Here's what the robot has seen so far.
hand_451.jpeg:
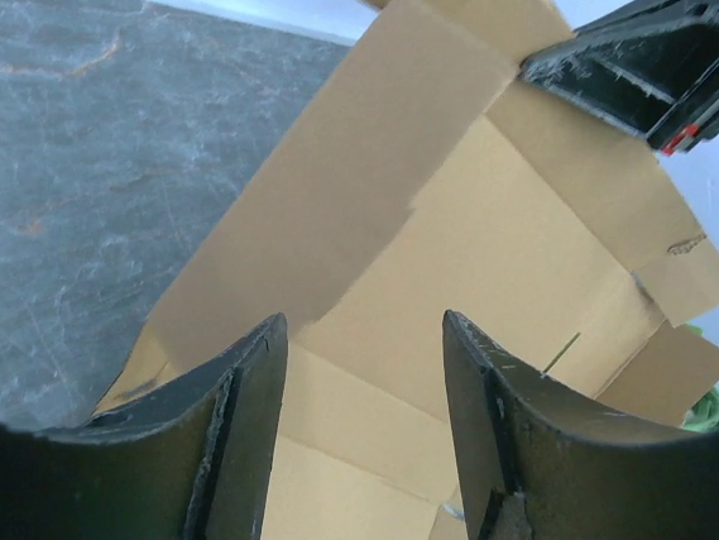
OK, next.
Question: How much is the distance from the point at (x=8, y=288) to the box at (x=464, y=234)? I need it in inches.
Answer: 12.7 inches

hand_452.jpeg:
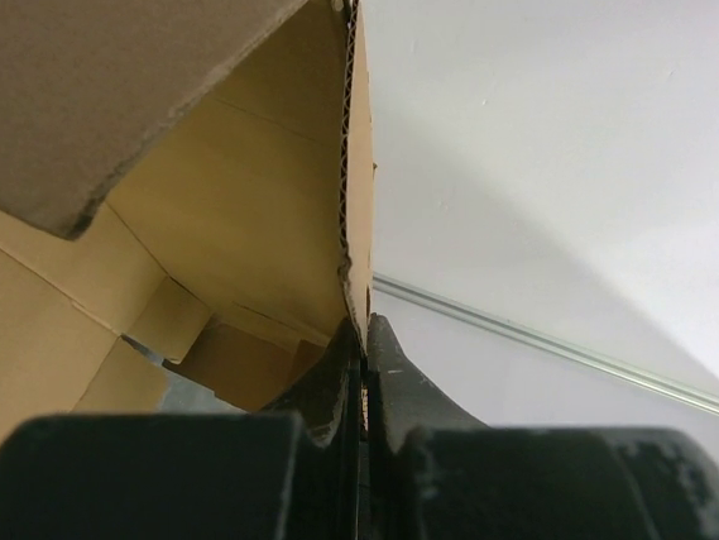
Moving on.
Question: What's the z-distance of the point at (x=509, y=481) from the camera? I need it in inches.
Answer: 1.2 inches

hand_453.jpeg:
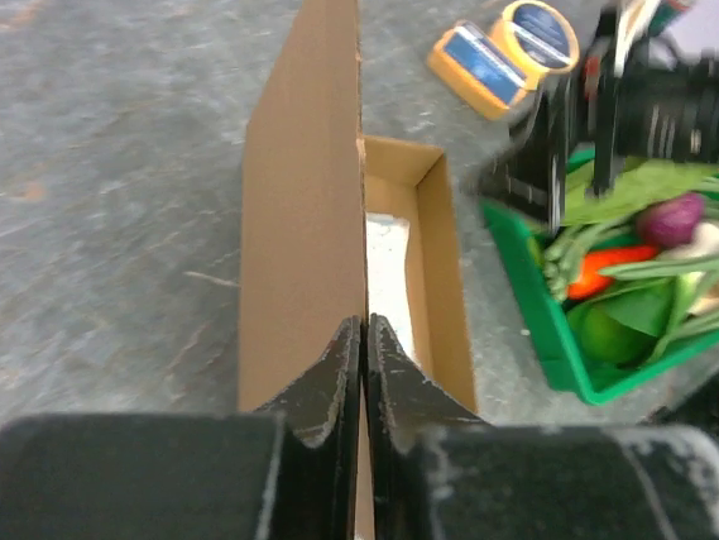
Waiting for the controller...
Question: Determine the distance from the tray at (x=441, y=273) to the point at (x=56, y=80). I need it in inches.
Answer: 14.9 inches

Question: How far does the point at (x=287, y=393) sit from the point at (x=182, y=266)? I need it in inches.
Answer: 14.2 inches

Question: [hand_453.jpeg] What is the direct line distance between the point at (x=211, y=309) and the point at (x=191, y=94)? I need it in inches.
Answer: 8.0 inches

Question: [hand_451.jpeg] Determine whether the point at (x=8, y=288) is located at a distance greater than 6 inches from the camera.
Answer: Yes

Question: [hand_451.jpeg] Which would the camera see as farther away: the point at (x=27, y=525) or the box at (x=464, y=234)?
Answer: The box at (x=464, y=234)

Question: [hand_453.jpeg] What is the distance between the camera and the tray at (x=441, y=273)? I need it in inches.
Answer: 18.4 inches

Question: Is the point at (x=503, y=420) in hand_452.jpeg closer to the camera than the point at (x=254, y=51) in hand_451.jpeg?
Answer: No

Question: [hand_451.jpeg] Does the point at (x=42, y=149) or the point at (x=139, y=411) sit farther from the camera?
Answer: The point at (x=42, y=149)

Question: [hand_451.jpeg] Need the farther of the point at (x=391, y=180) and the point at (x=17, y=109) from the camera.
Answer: The point at (x=17, y=109)

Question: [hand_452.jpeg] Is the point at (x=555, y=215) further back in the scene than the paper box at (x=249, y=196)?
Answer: Yes

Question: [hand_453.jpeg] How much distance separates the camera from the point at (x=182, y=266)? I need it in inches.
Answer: 16.6 inches

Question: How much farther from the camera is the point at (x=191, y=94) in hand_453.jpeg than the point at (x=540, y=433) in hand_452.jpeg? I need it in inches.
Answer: 16.8 inches

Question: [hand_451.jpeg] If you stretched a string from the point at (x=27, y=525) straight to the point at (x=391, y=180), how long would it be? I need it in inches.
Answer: 7.0 inches

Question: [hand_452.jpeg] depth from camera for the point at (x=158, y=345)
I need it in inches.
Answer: 16.0 inches

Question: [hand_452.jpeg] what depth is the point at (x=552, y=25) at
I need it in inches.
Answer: 16.6 inches

